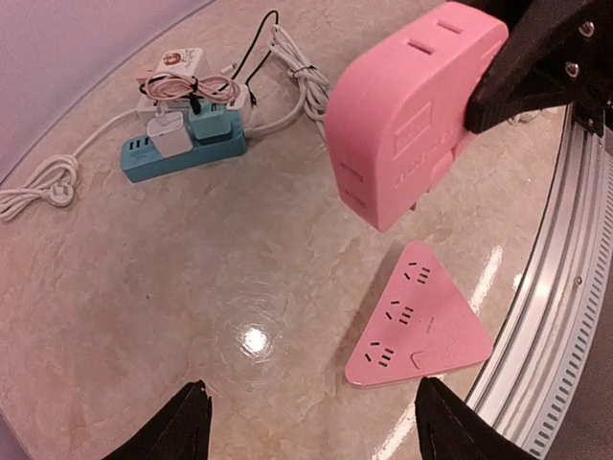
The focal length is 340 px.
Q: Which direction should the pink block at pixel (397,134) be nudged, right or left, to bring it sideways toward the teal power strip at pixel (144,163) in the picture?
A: left
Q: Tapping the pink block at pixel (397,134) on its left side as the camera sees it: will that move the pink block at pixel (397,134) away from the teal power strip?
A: yes
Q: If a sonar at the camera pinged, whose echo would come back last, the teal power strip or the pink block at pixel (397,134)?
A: the teal power strip
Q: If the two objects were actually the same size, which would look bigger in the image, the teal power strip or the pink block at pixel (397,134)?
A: the pink block
